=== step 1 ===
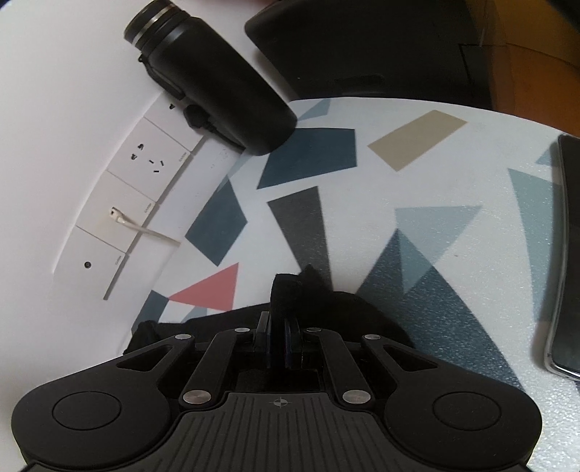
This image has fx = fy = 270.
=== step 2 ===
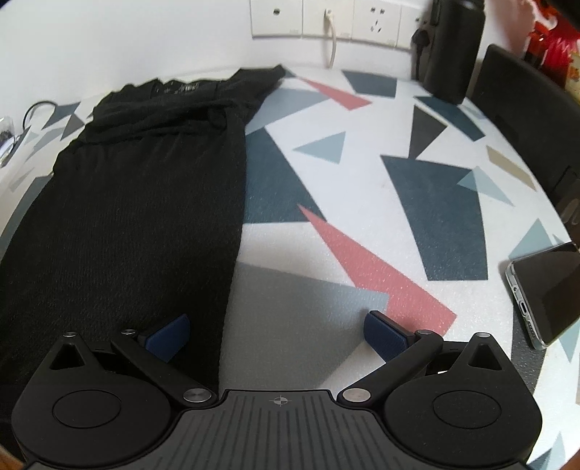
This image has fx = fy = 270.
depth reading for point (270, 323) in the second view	6.3 inches
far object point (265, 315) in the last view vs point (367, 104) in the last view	point (367, 104) in the last view
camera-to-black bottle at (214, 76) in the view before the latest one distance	10.1 inches
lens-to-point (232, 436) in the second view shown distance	1.8 inches
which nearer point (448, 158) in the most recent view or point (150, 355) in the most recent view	point (150, 355) in the most recent view
